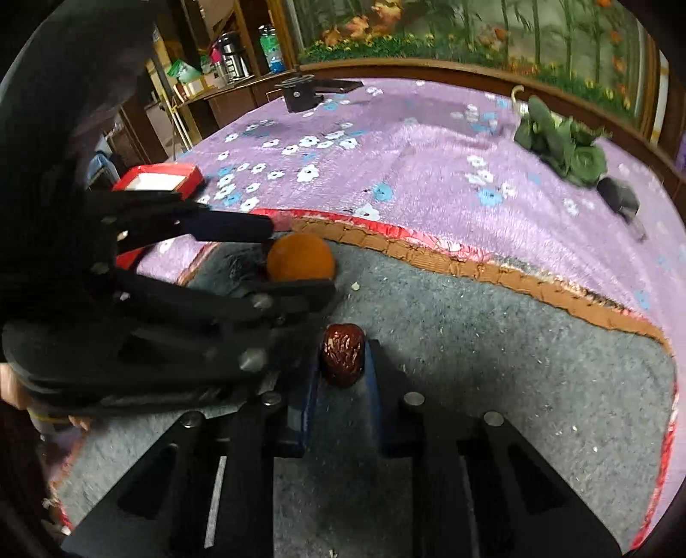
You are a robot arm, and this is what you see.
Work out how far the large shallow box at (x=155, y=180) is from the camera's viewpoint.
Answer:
approximately 12.2 in
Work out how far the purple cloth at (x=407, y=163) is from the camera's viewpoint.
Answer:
approximately 8.8 in
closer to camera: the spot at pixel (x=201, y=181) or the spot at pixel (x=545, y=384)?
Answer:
the spot at pixel (x=545, y=384)
